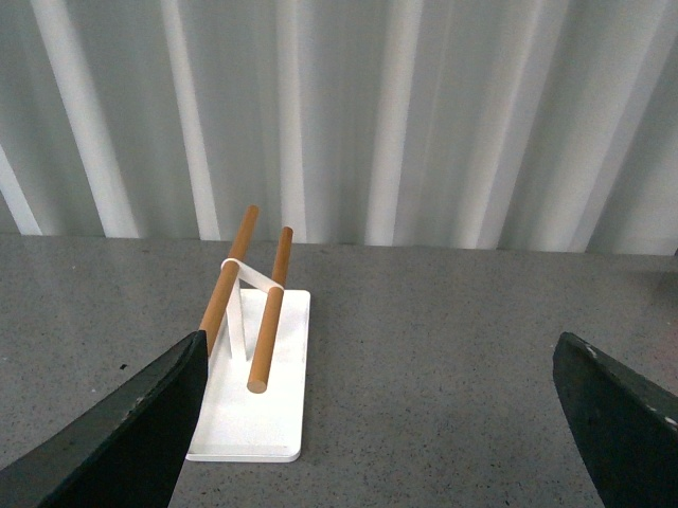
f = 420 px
Advance the TCP 10 cm along its approach direction: would it remain short of the white stand @ (246,425)?
yes
left or right of the jaws: the white stand @ (246,425)
Tell me briefly.
The white stand @ (246,425) is positioned to the gripper's left.
Which way, up or down in the wrist camera picture, should the jaws move so they point straight at the white stand @ (246,425)? Answer in a sentence.
From the wrist cam's viewpoint, getting the tool on the white stand @ (246,425) means going down.
